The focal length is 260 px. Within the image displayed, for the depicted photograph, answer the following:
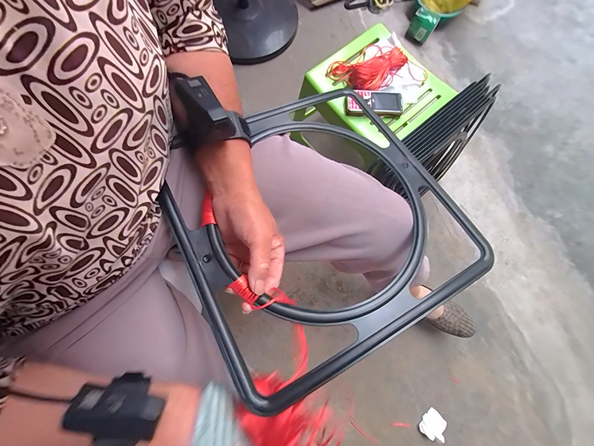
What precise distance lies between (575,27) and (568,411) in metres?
1.36

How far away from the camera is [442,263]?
78.9cm

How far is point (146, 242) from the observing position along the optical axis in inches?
11.39

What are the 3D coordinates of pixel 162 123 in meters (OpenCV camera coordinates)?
(-0.129, -0.095, 0.246)

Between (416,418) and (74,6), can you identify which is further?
(416,418)

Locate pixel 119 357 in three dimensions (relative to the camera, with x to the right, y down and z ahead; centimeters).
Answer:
(-21.3, 16.0, 30.9)

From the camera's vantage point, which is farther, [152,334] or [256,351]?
[256,351]

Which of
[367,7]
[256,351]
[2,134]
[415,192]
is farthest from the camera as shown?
[367,7]

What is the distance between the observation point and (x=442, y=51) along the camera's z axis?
103.3 centimetres

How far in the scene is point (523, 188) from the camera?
33.74 inches

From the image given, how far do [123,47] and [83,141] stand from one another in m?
0.07

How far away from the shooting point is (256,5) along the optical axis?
0.96 metres

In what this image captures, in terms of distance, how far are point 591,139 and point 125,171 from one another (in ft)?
4.29

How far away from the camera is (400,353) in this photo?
71.4 centimetres

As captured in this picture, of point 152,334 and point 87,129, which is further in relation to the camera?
point 152,334

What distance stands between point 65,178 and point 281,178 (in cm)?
20.3

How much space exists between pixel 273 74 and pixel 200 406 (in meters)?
0.98

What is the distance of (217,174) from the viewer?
287 mm

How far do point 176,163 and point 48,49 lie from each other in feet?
0.56

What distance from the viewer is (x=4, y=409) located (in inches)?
8.28

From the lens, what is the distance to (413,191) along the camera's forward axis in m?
0.34

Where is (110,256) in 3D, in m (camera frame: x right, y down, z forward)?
(-0.182, 0.033, 0.251)

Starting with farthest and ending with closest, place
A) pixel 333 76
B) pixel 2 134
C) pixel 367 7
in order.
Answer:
pixel 367 7
pixel 333 76
pixel 2 134
